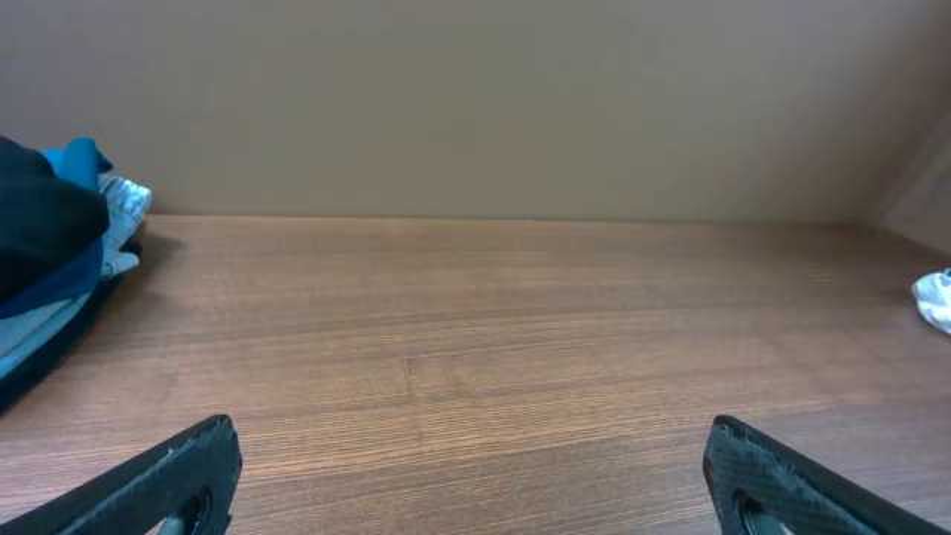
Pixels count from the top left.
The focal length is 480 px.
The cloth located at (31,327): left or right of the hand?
Left

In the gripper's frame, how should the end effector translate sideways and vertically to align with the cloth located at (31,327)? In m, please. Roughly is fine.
0.30 m left / 0.11 m down

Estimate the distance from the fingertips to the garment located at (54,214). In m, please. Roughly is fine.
~0.37 m

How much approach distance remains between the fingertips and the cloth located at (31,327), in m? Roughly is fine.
~0.20 m

